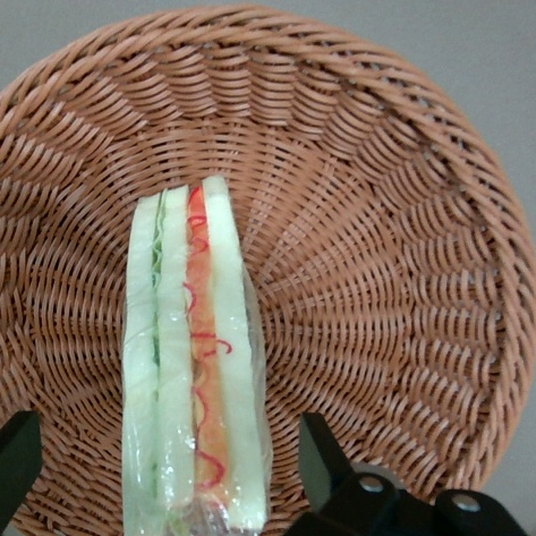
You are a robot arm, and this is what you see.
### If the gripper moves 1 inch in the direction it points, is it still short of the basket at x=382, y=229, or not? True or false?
true

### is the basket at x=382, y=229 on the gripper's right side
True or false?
true

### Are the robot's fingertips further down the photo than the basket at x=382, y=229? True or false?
true

